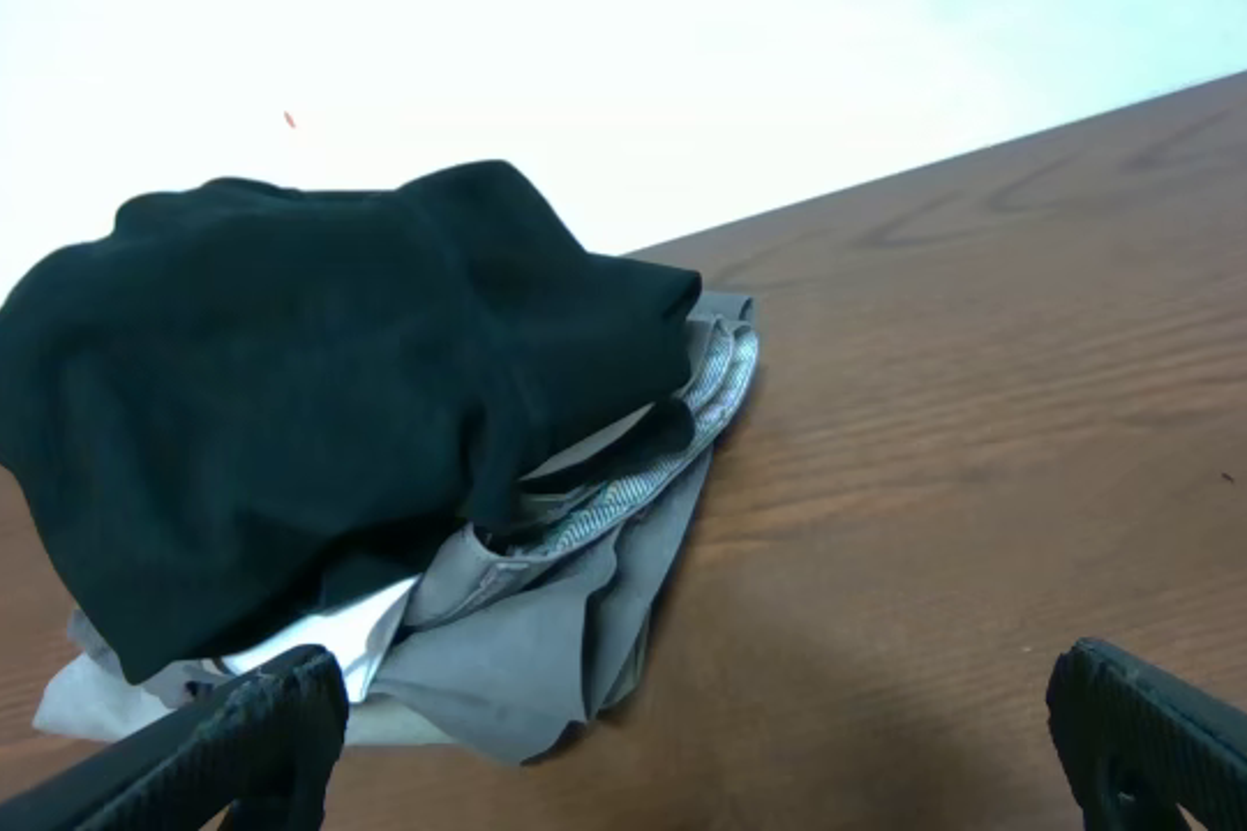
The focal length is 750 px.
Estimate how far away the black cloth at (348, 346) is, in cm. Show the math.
Actual span ≈ 17.9 cm
Edge pixels: (33, 512), (567, 232)
Span in pixels = √((567 − 33)² + (512 − 232)²) = 603 px
Depth = focal length × actual span ÷ span in pixels = 750 × 17.9 ÷ 603 = 22.3 cm
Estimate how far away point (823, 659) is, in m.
0.277
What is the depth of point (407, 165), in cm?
55.2
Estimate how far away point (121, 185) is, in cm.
53.2
